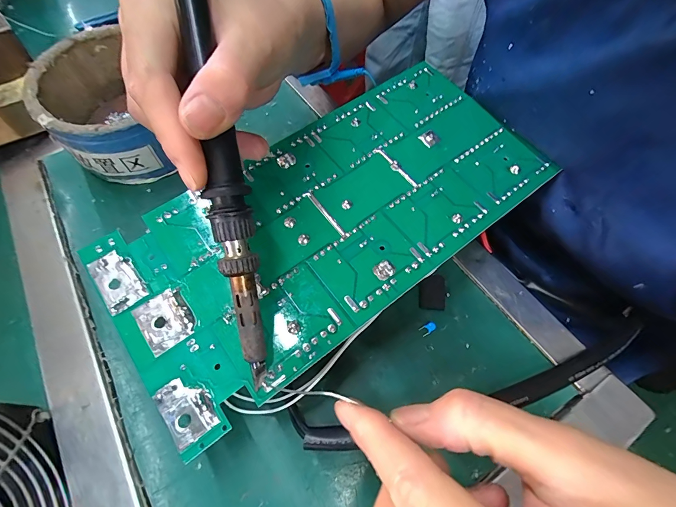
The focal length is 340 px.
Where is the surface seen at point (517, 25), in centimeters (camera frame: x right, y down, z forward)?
(11.0, -14.0, 20.9)

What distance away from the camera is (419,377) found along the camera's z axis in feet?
0.708

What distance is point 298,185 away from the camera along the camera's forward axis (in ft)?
0.747

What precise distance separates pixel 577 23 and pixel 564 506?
0.709 ft

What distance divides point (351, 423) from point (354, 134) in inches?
7.57

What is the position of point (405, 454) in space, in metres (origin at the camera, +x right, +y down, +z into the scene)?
(0.022, 0.064, 0.109)

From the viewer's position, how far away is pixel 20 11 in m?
0.464

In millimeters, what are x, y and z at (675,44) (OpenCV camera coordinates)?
(145, -90, 147)

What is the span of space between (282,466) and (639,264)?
244 millimetres

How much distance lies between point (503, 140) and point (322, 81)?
147mm

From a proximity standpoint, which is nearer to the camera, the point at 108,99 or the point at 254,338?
the point at 254,338

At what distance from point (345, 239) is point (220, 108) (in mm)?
104

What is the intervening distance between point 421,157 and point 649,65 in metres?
0.120

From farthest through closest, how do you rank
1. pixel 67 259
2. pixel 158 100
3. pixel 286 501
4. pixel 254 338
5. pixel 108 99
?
pixel 108 99 > pixel 67 259 > pixel 286 501 > pixel 254 338 > pixel 158 100

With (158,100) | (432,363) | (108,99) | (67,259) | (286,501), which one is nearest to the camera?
(158,100)

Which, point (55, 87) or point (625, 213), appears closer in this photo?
point (625, 213)

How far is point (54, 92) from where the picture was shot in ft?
0.934

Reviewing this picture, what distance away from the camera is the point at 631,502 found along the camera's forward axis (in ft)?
0.303

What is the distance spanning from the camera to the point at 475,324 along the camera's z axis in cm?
23.3

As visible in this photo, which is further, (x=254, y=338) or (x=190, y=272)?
(x=190, y=272)

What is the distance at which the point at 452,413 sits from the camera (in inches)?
4.62

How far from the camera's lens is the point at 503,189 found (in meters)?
0.227

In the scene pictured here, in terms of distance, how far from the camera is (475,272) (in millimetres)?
247
